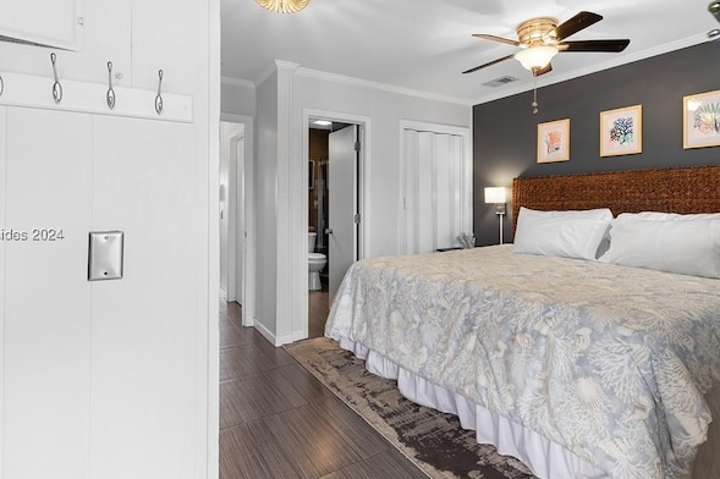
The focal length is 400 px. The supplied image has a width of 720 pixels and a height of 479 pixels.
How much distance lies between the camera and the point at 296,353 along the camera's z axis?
11.3 ft

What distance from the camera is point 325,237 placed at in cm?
661

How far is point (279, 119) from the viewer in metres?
3.61

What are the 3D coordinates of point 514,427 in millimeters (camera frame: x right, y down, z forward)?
(747, 910, 1933)

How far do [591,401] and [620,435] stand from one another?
0.45 feet

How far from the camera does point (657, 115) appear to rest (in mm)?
3282

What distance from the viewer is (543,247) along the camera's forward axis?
332 cm

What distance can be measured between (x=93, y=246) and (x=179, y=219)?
185 mm

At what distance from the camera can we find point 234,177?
5243mm

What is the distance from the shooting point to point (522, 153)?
14.3ft

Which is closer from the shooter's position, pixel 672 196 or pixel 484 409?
pixel 484 409

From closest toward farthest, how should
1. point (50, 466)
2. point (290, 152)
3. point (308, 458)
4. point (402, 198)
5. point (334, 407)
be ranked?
point (50, 466), point (308, 458), point (334, 407), point (290, 152), point (402, 198)

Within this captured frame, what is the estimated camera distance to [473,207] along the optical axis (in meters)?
5.00

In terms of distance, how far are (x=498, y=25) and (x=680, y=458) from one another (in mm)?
2720

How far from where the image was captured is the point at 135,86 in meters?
0.91

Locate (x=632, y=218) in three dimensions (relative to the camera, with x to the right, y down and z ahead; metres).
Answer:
(1.97, -0.15, 2.87)

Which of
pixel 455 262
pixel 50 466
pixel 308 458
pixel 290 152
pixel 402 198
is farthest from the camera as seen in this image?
pixel 402 198

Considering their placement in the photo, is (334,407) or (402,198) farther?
(402,198)

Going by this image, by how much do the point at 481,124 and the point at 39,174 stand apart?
472cm

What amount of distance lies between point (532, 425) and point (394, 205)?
297cm

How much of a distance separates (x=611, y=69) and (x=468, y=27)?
1609 mm

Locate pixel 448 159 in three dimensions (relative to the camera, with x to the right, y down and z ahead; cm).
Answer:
(107, -98, 483)

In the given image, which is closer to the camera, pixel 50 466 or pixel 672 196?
pixel 50 466
